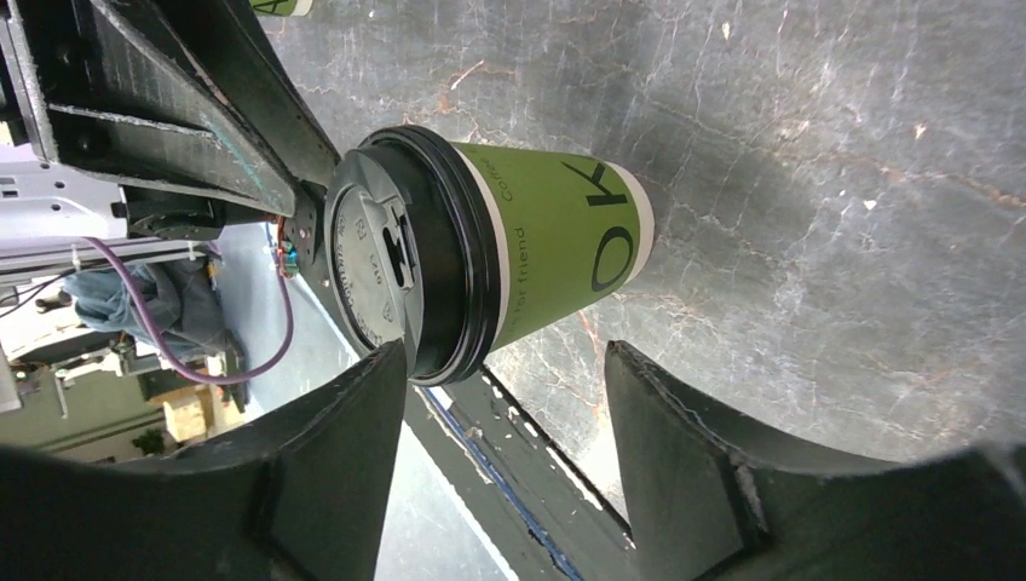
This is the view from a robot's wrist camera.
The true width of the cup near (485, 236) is 0.078 m.
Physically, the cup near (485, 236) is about 0.112 m in length.
